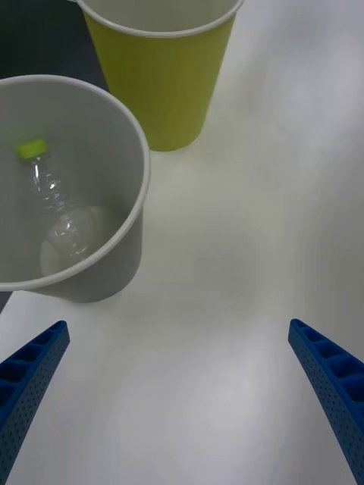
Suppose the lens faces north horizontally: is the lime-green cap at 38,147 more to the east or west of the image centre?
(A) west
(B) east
(A)
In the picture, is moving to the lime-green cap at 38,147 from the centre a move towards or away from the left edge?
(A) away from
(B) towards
(B)
